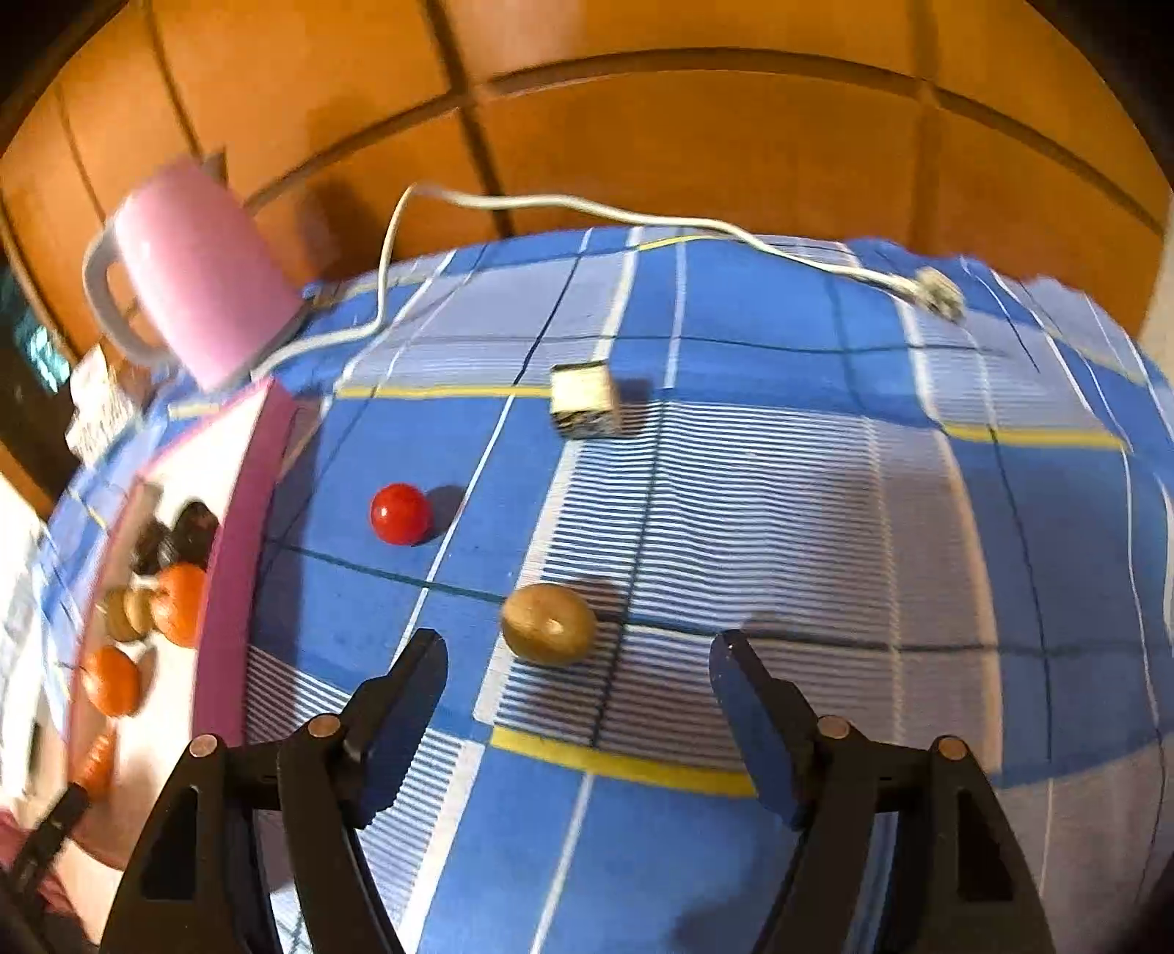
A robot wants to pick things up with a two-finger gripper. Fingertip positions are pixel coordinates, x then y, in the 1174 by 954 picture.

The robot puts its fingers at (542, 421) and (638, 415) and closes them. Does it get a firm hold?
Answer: Yes

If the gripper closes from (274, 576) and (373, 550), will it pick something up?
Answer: No

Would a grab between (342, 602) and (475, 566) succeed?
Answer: No

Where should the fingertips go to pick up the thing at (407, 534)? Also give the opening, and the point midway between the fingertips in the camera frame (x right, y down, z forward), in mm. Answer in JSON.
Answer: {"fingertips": [[365, 560], [450, 488]], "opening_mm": 47, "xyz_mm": [-71, 4, 179]}

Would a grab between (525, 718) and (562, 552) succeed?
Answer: Yes

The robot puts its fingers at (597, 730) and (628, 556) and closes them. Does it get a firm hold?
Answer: No

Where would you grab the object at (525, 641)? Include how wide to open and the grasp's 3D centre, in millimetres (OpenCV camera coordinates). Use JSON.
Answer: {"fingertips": [[489, 673], [615, 590]], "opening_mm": 49, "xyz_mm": [-8, 38, 142]}

